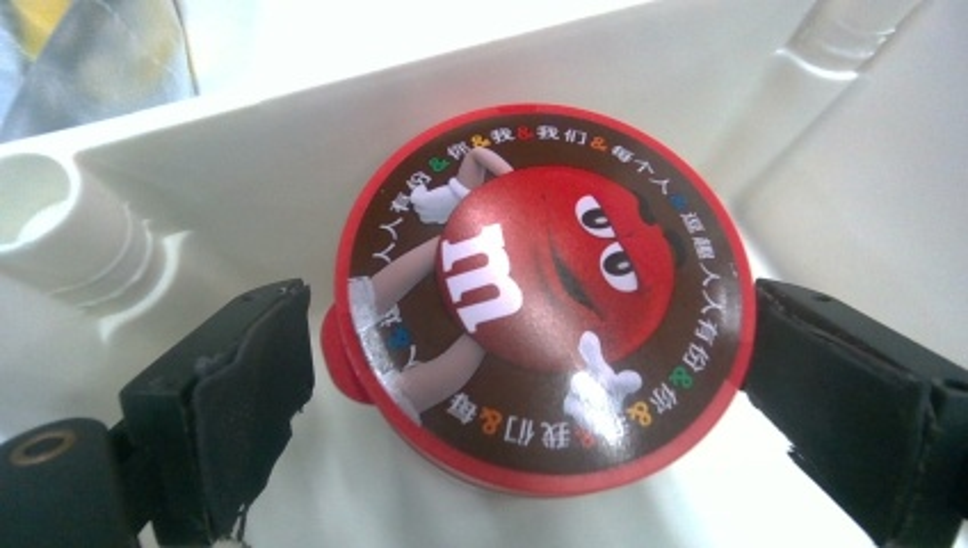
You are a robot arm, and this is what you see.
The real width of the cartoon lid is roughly 2.5 in.
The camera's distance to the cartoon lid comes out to 2.8 in.
